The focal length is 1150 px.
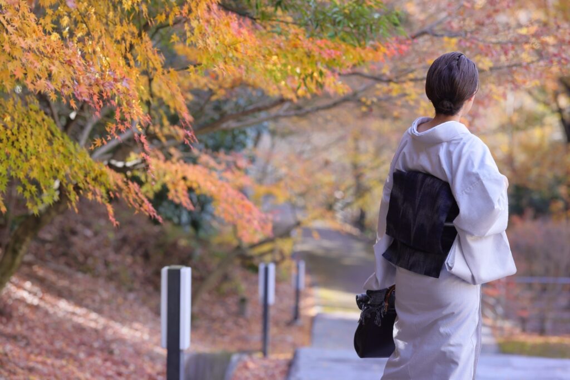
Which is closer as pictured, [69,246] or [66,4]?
[66,4]

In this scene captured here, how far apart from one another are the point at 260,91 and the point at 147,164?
848 centimetres

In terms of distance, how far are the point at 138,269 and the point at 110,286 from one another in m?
2.74

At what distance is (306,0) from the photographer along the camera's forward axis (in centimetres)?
744

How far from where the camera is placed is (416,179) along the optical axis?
4531mm

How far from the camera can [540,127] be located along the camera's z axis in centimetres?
3056

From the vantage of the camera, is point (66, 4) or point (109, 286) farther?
point (109, 286)

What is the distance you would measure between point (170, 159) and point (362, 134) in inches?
525

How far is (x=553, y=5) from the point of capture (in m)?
22.2

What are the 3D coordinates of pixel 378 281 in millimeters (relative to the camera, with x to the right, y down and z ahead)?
(407, 399, 5039)

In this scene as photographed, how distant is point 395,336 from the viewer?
192 inches

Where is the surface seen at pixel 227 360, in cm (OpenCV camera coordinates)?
(-64, 189, 1279)

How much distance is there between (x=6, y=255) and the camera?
937 centimetres

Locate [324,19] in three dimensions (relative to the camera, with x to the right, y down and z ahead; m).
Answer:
(0.25, -1.10, 7.45)

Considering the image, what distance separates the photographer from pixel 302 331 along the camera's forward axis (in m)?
22.3

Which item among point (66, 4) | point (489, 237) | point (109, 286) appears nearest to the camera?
point (489, 237)

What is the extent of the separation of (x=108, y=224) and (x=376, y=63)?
473 inches

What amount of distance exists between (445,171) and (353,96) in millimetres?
7133

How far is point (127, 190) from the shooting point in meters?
6.74

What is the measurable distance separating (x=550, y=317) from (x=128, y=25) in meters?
16.1

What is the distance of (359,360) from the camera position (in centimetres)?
1223

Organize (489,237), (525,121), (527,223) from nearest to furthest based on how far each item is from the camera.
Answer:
(489,237)
(527,223)
(525,121)
